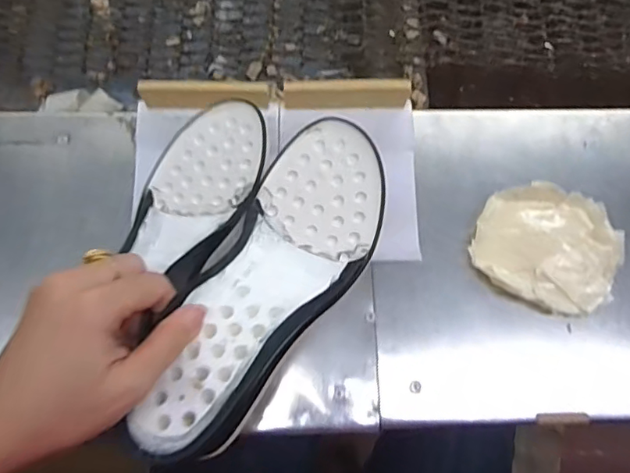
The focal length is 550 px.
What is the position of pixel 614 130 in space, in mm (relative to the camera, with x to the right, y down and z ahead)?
(271, -96, 492)

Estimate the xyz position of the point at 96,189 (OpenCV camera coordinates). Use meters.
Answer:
(-0.181, -0.039, 0.456)

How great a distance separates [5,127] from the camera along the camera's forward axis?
477 mm

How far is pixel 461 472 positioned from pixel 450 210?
269 mm

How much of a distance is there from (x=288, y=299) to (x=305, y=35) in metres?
0.300

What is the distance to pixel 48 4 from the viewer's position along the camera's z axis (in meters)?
0.547

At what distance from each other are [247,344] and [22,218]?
0.257m

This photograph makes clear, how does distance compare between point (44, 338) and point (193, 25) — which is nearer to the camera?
point (44, 338)

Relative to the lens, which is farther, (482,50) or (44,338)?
(482,50)

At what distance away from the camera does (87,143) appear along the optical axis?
1.539ft

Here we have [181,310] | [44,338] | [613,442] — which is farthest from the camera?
[613,442]

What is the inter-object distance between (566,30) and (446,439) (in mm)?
426

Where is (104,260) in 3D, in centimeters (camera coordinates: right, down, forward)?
(-11.5, 1.3, 30.3)

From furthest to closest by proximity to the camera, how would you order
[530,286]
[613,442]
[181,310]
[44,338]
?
[613,442] > [530,286] > [181,310] > [44,338]

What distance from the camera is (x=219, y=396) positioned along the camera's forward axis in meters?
0.302

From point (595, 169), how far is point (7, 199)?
1.650 ft

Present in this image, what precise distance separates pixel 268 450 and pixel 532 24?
49.0 centimetres

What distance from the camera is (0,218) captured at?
1.500 feet

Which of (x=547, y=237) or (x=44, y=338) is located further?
(x=547, y=237)

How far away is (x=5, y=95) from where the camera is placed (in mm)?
585

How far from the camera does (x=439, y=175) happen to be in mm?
469

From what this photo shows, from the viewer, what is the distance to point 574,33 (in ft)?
1.776

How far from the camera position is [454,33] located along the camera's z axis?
53.2 centimetres
